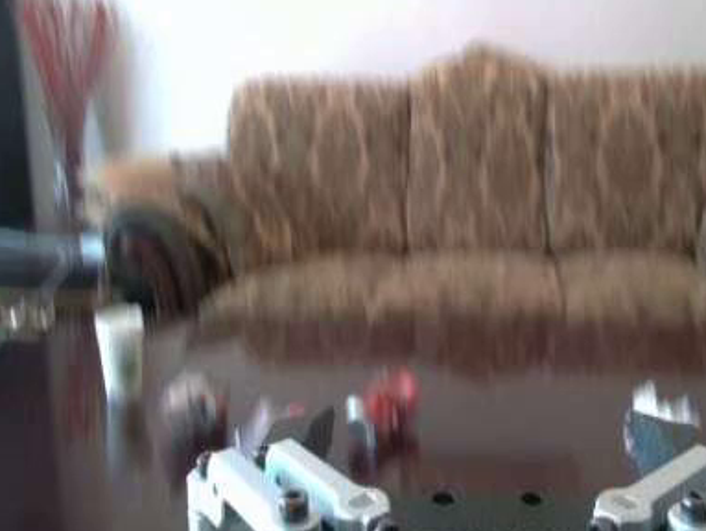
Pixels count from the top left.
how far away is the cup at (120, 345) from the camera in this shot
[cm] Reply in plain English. The cup at (120, 345) has a depth from the camera of 105.5 cm.
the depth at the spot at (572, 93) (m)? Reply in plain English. The spot at (572, 93) is at a depth of 2.182 m.
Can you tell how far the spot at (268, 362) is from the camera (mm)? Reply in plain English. From the viewpoint of this photo, the spot at (268, 362) is 1183 mm away.
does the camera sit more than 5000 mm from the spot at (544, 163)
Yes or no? no
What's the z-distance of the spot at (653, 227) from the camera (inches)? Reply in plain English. The camera sees the spot at (653, 227) at a depth of 81.2 in.
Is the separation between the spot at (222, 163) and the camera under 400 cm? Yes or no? yes
